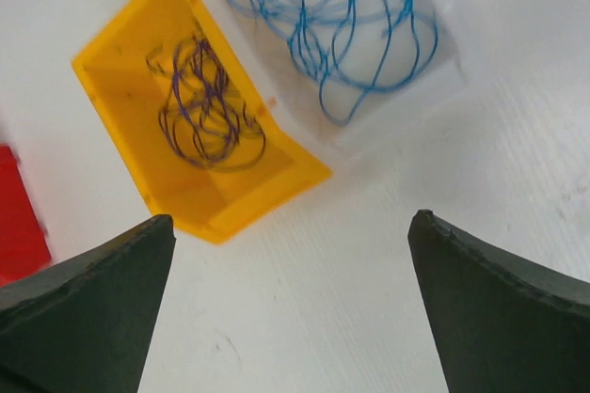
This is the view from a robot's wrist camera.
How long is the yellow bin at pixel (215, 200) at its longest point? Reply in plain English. Measured along its longest side, the yellow bin at pixel (215, 200) is about 180 mm.
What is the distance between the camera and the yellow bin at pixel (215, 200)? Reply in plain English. The camera is separated from the yellow bin at pixel (215, 200) by 350 mm.
